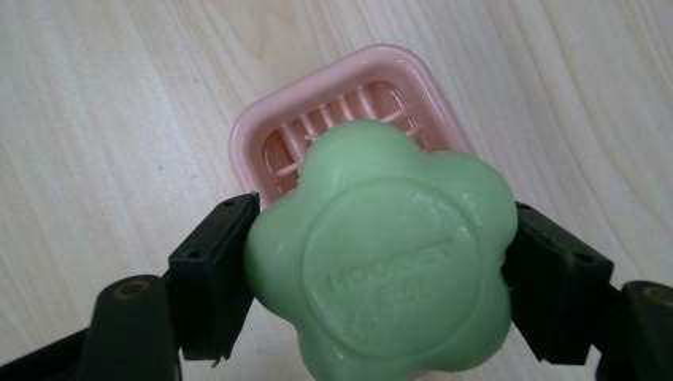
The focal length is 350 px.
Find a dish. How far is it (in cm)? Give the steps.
Position in the image: (262, 126)
Edges: (229, 150), (441, 93)
Size in the image = sqrt((441 - 229)^2 + (150 - 93)^2) = 220 px
Actual size ≈ 8.4 cm
Depth = focal length * actual size / size in the image = 350 * 8.4 / 220 = 13.4 cm
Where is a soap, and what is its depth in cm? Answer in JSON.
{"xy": [381, 262], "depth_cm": 6.8}
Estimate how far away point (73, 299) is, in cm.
16.5
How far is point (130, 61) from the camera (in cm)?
16.7
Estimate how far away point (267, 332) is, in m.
0.164
